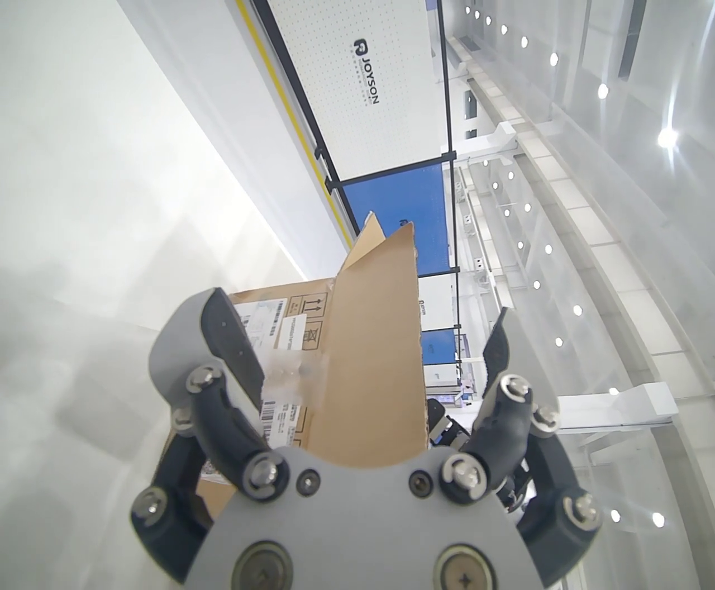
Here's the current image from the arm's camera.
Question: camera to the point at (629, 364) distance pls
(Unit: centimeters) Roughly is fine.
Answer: 431 centimeters

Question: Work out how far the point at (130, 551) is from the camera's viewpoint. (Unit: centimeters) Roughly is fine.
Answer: 21 centimeters

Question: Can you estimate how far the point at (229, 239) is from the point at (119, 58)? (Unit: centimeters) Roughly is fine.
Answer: 22 centimeters

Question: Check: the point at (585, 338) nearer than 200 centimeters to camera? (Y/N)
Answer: N

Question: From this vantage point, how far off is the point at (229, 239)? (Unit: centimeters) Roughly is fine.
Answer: 38 centimeters

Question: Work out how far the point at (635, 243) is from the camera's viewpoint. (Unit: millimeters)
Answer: 4306 millimeters

